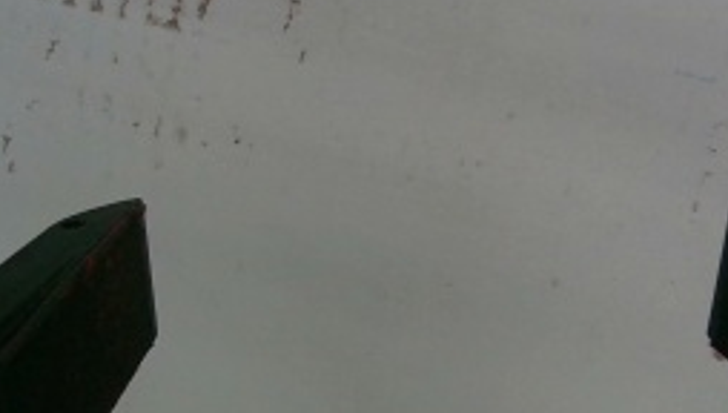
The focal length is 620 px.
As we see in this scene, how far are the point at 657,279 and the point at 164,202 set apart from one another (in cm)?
18.3

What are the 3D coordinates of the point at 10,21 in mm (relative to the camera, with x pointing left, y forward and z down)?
(133, 232, -69)

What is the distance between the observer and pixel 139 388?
25.3cm

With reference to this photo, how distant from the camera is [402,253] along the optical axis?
0.230m

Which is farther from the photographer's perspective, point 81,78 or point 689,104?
point 81,78

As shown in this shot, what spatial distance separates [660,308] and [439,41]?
12.4cm

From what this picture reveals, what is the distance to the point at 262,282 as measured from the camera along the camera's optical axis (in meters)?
0.239

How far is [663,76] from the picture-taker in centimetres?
20.8

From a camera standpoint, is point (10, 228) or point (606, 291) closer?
point (606, 291)

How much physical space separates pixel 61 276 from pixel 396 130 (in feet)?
0.530

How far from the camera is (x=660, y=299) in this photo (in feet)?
0.729

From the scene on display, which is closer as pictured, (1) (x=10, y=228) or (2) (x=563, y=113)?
(2) (x=563, y=113)

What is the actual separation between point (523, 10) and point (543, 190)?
0.063m

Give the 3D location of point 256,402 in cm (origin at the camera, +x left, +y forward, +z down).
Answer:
(4.3, 24.8, 7.8)

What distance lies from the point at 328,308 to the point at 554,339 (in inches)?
3.34

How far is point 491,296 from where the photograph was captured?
22.9 centimetres

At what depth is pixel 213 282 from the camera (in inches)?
9.49

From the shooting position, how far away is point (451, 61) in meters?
0.216

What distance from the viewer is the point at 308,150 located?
8.95 inches

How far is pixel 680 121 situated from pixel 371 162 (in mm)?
108

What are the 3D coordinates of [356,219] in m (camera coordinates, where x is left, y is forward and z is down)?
(0.003, 0.230, 0.005)
